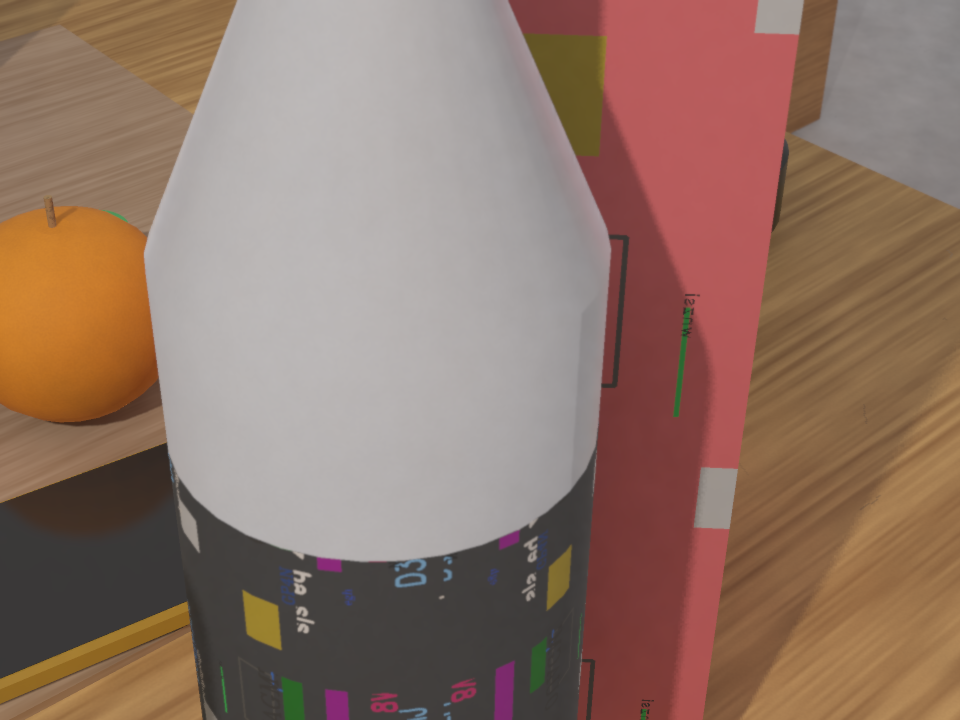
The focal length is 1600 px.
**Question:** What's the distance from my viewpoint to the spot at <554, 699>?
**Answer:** 29.5 cm

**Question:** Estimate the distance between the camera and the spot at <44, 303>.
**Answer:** 47.5 cm

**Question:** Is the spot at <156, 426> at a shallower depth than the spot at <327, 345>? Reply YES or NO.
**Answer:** NO

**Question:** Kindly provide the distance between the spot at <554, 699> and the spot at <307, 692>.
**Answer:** 4.9 cm

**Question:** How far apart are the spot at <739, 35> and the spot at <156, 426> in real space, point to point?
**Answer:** 29.1 cm

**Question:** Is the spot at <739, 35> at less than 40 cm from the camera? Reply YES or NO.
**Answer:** YES

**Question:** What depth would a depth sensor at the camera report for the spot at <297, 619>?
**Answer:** 26.3 cm

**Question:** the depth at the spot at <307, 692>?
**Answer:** 27.2 cm

